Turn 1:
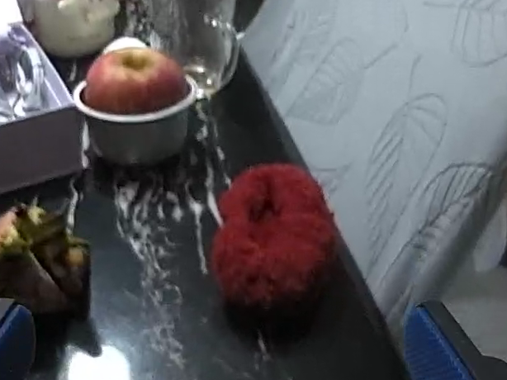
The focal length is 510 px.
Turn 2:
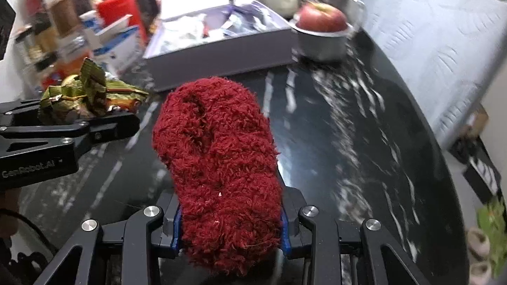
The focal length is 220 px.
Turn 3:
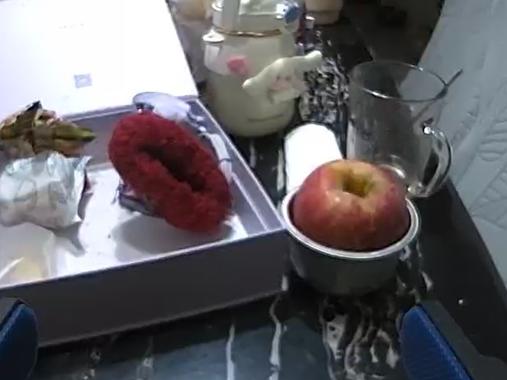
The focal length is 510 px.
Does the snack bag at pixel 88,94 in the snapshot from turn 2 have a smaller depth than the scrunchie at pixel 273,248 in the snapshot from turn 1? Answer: Yes.
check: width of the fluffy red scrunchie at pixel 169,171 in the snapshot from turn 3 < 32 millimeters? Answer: No.
